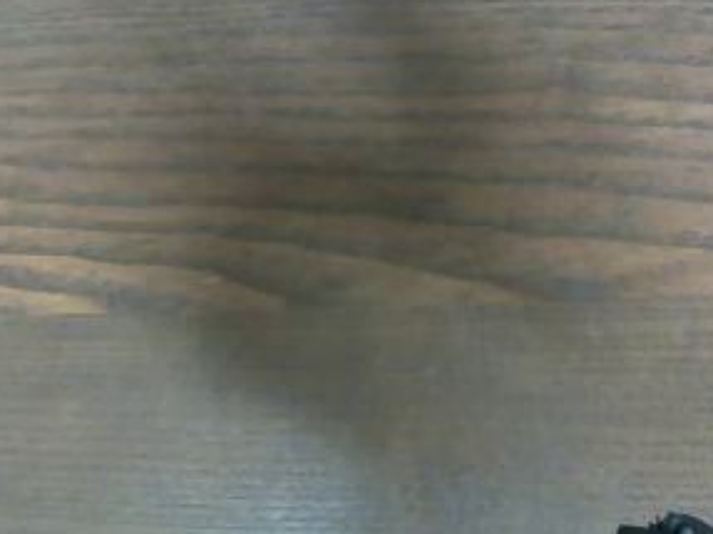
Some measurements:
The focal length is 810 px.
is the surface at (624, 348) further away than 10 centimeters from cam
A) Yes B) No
A)
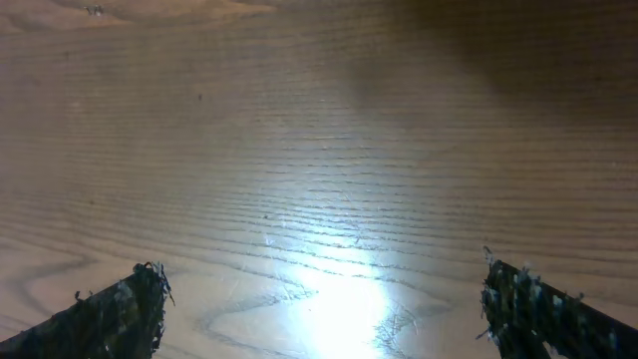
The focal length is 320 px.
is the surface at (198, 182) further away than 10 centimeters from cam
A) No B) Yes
B)
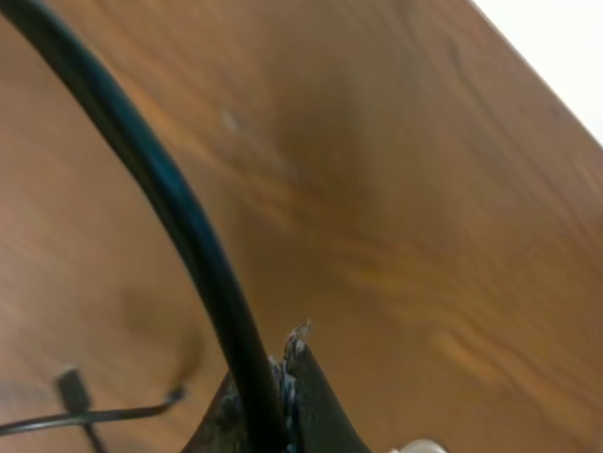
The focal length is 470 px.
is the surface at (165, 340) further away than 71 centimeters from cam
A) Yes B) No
B)
